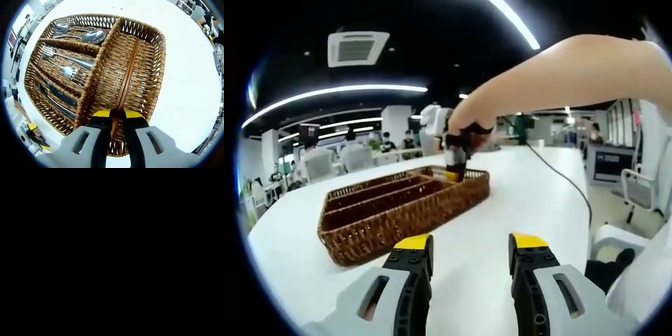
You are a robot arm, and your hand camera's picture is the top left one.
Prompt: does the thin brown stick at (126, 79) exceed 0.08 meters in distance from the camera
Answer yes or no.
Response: yes

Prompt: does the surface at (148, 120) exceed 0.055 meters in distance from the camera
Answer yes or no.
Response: yes

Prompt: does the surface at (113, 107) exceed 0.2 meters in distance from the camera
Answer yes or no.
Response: no

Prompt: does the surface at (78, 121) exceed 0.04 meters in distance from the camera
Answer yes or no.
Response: yes

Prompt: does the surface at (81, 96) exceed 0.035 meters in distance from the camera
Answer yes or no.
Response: yes

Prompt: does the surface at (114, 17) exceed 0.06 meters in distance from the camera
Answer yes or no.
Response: yes

